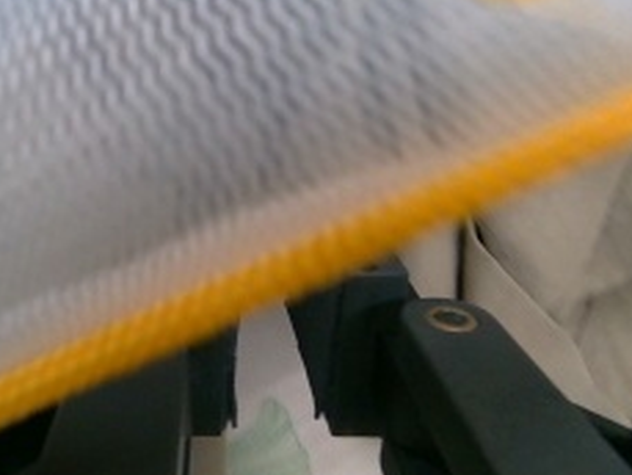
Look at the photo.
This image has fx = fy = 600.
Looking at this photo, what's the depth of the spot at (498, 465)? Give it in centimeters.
about 5.5 centimeters
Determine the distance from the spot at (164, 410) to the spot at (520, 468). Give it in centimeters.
about 3.3 centimeters
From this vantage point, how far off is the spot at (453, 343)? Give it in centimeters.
about 7.3 centimeters
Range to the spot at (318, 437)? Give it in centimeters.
about 13.9 centimeters
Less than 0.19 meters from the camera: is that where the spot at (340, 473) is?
yes
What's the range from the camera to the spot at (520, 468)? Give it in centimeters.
about 5.5 centimeters
